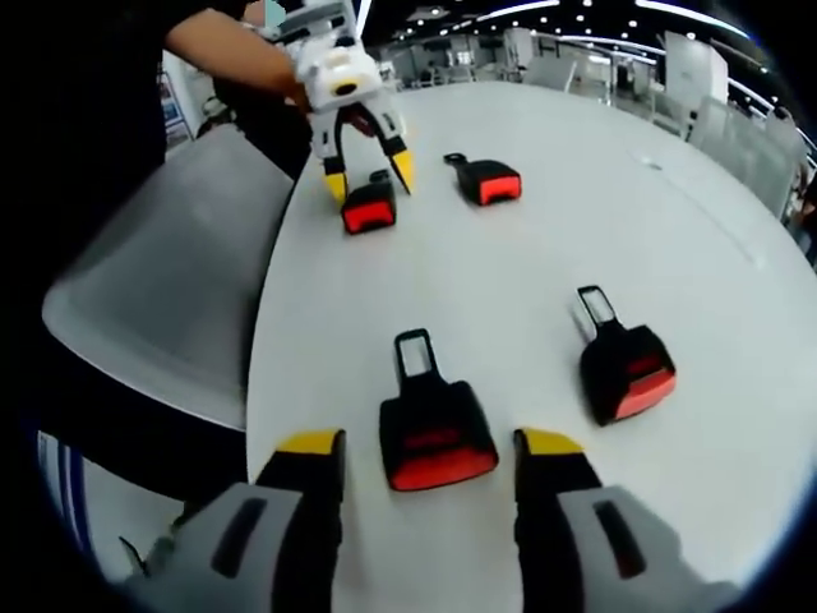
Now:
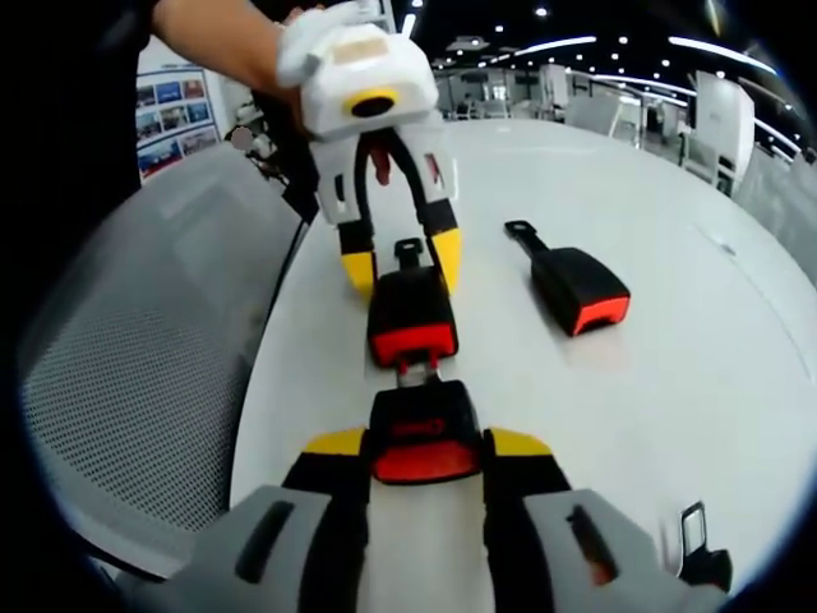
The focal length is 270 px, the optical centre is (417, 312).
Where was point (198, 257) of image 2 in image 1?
[219, 199]
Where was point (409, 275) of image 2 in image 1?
[372, 185]
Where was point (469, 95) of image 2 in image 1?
[432, 62]
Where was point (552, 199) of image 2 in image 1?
[486, 139]
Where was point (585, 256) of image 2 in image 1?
[494, 162]
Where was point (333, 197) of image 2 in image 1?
[321, 143]
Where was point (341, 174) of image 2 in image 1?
[326, 130]
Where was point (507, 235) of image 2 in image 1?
[444, 163]
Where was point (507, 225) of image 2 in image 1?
[445, 157]
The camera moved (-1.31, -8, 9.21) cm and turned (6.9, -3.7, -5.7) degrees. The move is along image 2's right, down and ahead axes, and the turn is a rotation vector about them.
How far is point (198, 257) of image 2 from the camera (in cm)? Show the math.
In image 1: (219, 199)
Lens distortion: too large to triangulate
Depth by eye ≈ 18.1 cm
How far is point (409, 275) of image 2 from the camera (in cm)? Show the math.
In image 1: (372, 185)
Lens distortion: too large to triangulate
Depth by eye ≈ 18.5 cm
